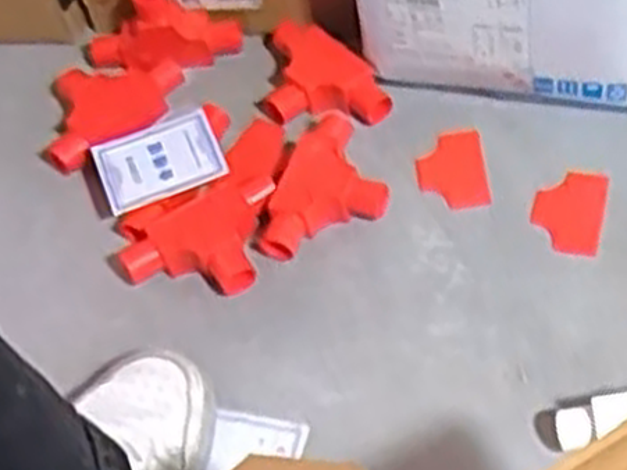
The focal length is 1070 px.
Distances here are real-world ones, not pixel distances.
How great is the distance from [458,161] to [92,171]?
251 mm

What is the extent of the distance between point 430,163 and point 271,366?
176mm

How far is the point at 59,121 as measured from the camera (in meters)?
0.793

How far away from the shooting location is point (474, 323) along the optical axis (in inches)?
25.83

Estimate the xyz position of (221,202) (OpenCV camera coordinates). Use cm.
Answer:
(-5.8, -2.1, 70.1)

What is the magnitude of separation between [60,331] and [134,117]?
0.163m

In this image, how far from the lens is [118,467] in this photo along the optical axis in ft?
1.742

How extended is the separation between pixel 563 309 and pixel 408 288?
100 millimetres

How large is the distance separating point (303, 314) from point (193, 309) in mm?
71

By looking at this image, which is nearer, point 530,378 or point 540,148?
point 530,378

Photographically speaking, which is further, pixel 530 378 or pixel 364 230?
pixel 364 230

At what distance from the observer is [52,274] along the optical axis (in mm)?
724

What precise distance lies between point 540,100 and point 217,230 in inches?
9.36

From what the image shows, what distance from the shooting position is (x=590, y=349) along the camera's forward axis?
630 mm

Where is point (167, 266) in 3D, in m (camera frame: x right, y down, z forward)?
(-0.092, 0.020, 0.703)

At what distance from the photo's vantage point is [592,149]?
71.1cm

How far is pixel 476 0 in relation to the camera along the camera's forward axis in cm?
67.0

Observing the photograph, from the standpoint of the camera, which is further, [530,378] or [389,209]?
[389,209]

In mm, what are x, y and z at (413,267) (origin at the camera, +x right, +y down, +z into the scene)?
(65, 21, 693)

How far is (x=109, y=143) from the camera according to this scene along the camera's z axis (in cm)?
74.0

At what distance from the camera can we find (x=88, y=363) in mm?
701
